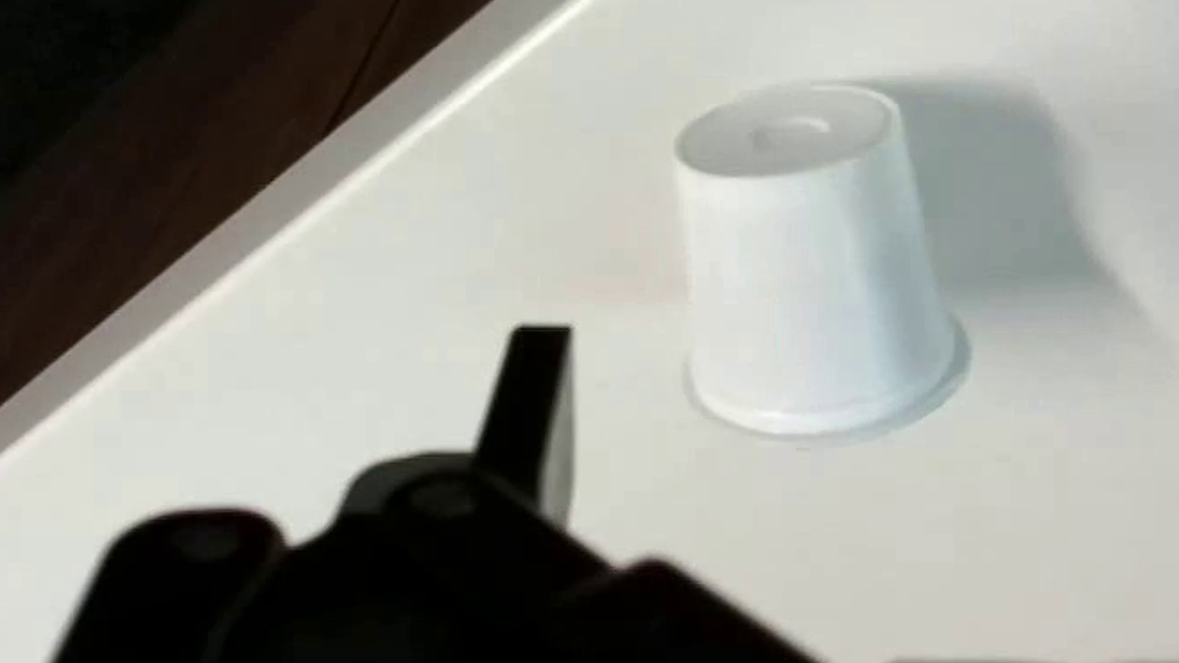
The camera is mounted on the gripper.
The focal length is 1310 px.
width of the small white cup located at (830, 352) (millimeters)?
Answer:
Around 39 millimeters.
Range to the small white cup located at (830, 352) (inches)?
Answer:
Around 8.2 inches.
